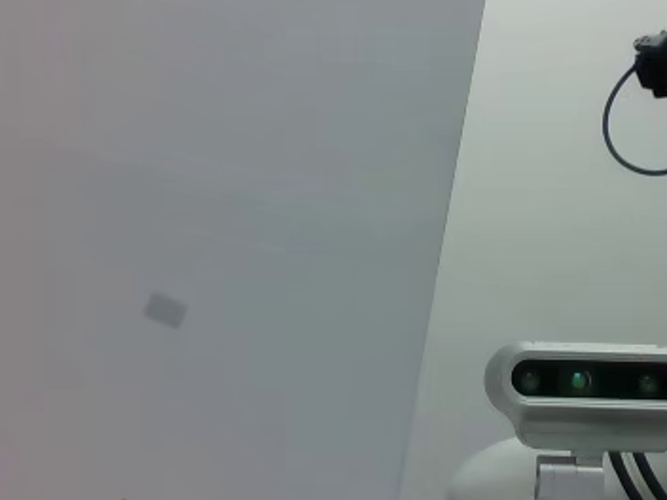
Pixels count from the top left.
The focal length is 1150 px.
Say the depth of the spot at pixel (150, 135). Report lengths in cm.
92.0 centimeters.

How far away does the spot at pixel (258, 266) sit from the point where this was shot? Report lengths in cm.
91.3 centimeters.

Distance between the spot at pixel (525, 169) and the spot at pixel (14, 199) please
Report lengths in cm.
130.4 centimeters.

Can you tell if the spot at pixel (450, 321) is more than 300 centimeters away from the camera? Reply YES or NO.
NO.

Give me the depth of the spot at pixel (525, 169). Report lengths in cm.
207.3 centimeters.

Can you measure the spot at pixel (323, 357) to the spot at pixel (150, 135)? Report lengths in cm.
22.2 centimeters.

